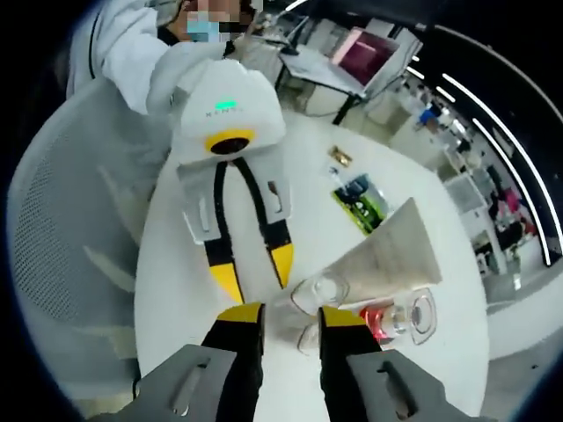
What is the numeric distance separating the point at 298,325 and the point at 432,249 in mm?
190

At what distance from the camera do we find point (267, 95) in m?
0.078

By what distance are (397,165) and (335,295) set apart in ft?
2.049

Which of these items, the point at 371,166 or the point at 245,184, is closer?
the point at 245,184

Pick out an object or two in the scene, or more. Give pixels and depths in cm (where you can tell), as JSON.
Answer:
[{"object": "clear bottle", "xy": [321, 294]}, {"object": "white tube", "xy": [397, 251], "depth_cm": 11.3}]

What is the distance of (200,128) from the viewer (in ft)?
0.234

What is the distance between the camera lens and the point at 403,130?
2255mm

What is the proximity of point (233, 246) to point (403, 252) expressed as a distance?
0.663ft

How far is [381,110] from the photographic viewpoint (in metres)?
2.741

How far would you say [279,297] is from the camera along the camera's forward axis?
226mm

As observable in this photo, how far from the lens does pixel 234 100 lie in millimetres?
71

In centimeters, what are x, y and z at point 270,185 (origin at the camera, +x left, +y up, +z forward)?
(1.9, 2.8, 15.2)

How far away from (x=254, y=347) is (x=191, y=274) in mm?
178

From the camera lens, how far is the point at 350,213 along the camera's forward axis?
0.352 meters

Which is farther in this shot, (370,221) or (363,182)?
(363,182)

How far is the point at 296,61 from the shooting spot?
1.606 feet

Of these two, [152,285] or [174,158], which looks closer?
[152,285]

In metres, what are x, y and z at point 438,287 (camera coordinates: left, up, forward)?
(-0.379, -0.180, 0.354)
